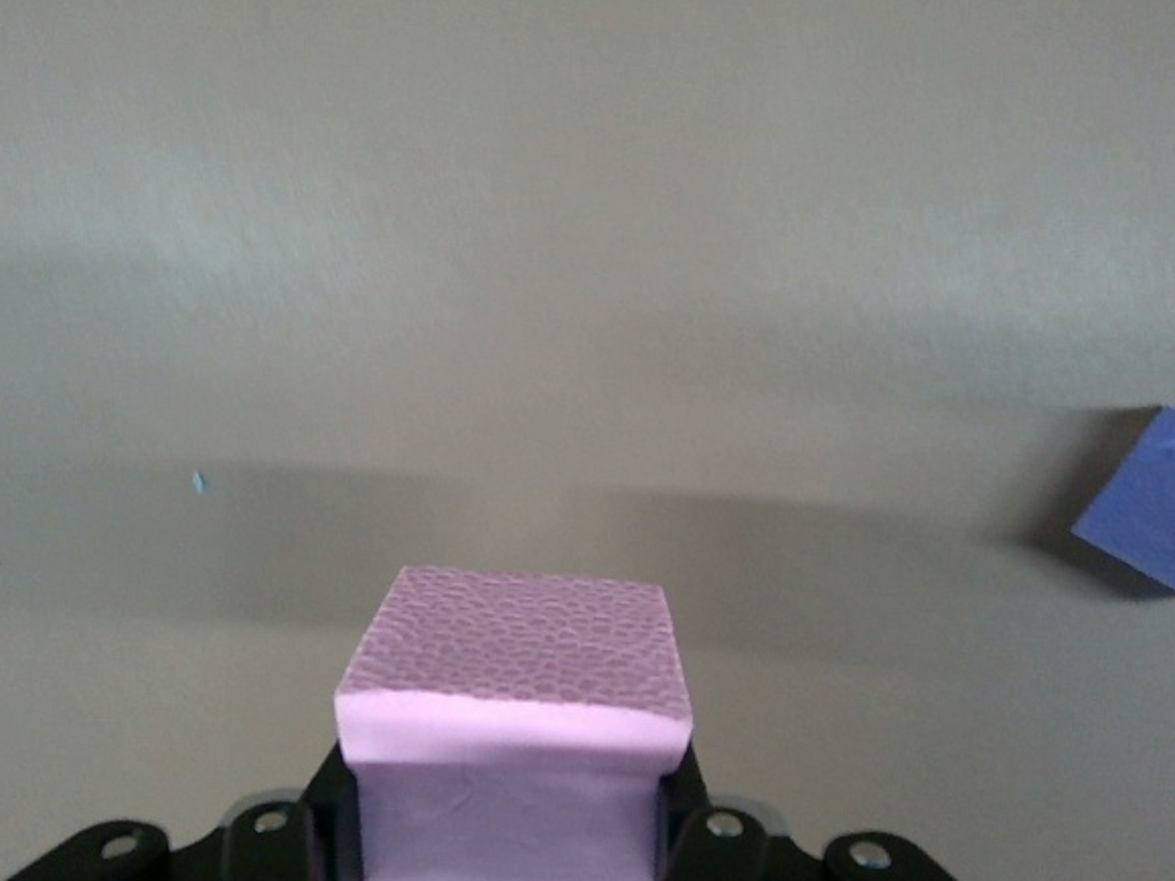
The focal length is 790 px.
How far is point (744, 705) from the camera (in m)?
0.338
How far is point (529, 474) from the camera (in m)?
0.316
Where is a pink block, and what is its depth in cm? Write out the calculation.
Location: (513, 713)
Edge pixels: (349, 762), (677, 762)
Size in the image = 677 − 349 = 328 px
Actual size ≈ 5.5 cm
Distance from the camera = focal length × actual size / size in the image = 790 × 5.5 / 328 = 13.2 cm
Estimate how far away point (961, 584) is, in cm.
32.4
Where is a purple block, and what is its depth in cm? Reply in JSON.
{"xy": [1149, 517], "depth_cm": 28.8}
